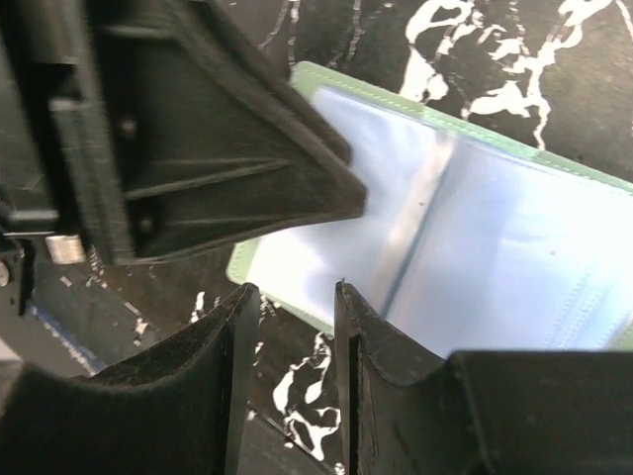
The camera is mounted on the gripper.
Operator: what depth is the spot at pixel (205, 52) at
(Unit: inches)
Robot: Roughly 3.9 inches from the viewpoint.
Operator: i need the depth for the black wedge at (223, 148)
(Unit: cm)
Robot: The depth is 12.3 centimetres.
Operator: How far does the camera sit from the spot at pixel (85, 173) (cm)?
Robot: Estimated at 10.4 centimetres.
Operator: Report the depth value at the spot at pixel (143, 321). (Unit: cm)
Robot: Somewhere near 26.8 centimetres.
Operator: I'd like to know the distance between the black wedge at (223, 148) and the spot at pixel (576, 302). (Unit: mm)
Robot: Best guess: 123 millimetres.
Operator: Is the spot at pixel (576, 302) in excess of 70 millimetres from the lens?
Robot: Yep.
